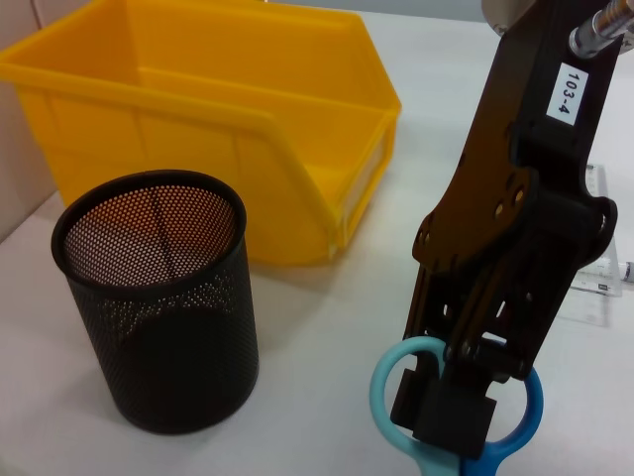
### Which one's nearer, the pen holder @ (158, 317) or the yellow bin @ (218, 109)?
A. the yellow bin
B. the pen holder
B

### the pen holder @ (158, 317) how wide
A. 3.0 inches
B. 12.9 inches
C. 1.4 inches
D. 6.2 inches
A

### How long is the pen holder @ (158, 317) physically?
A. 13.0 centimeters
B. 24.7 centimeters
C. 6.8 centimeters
A

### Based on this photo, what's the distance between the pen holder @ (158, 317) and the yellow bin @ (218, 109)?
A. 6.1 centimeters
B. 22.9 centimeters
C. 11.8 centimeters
C

